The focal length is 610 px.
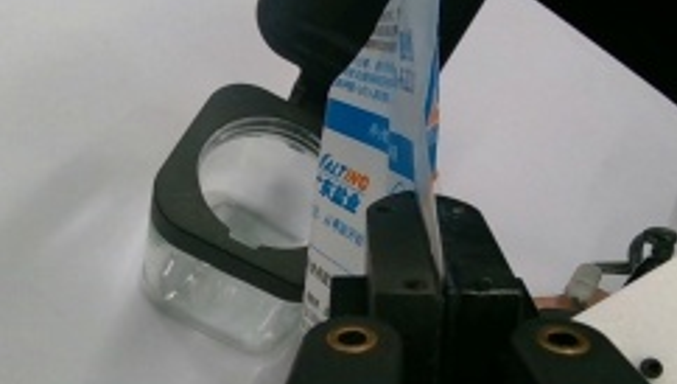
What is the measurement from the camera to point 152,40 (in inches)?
13.68

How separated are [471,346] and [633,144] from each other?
41.7 cm

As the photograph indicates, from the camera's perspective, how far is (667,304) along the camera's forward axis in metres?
0.125

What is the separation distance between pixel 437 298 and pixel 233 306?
8.27 inches

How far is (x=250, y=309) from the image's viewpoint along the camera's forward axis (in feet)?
0.919

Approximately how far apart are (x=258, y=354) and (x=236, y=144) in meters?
0.098

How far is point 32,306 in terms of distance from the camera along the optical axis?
25.2 cm

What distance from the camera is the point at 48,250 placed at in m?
0.267

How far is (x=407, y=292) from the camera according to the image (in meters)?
0.080

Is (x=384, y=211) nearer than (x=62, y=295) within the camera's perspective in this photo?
Yes

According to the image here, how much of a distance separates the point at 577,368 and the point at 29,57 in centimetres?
32.2

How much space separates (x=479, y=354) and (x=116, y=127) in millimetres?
269

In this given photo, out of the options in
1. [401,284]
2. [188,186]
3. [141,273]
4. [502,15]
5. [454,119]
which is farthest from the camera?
[502,15]

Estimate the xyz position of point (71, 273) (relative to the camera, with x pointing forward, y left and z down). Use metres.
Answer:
(0.264, 0.115, 0.035)

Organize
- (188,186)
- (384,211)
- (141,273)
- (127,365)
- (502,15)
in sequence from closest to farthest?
(384,211) < (188,186) < (127,365) < (141,273) < (502,15)

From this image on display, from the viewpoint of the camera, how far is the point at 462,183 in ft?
1.204

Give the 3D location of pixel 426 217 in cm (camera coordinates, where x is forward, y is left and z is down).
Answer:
(10.1, -1.5, 0.4)

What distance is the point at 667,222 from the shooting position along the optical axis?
41.0 centimetres

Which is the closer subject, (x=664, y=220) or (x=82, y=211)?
(x=82, y=211)

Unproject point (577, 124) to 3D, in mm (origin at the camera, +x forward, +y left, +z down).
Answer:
(433, -171, -48)

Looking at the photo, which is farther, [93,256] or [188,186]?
[93,256]

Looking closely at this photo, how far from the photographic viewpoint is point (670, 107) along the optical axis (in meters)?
0.484

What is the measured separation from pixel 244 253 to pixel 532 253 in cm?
21.1
